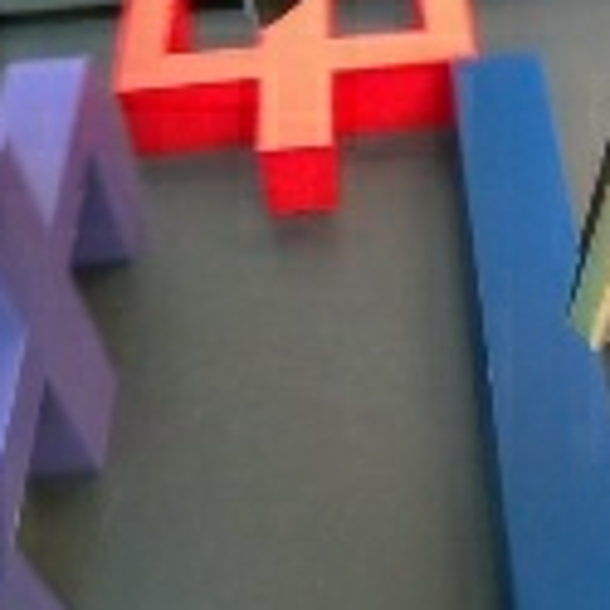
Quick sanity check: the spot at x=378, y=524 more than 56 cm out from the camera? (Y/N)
N.

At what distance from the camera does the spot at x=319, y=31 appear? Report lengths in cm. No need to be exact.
Approximately 34 cm.

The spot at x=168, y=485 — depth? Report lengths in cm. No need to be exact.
It's about 28 cm away.

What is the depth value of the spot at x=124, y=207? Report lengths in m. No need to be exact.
0.32 m from the camera.

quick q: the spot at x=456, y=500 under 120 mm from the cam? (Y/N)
N.

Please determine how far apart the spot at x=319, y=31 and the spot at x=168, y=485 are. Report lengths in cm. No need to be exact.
Just about 16 cm.

